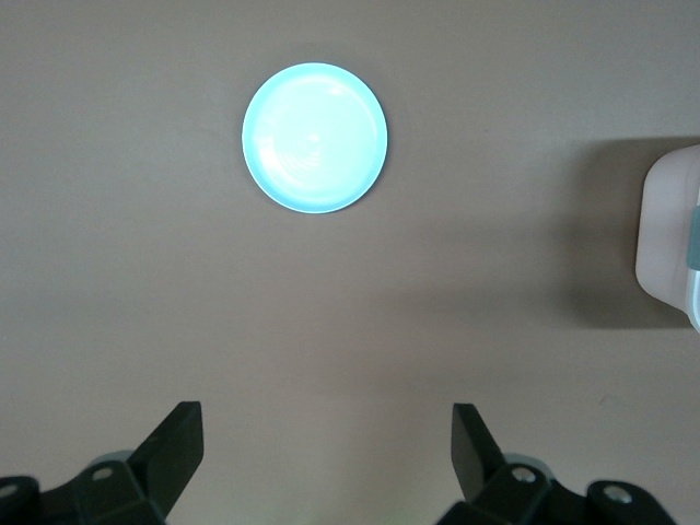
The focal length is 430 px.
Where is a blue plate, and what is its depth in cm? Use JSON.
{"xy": [314, 123], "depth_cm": 54.8}
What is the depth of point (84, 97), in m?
0.552
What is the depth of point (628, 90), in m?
0.535
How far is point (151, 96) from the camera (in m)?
0.550
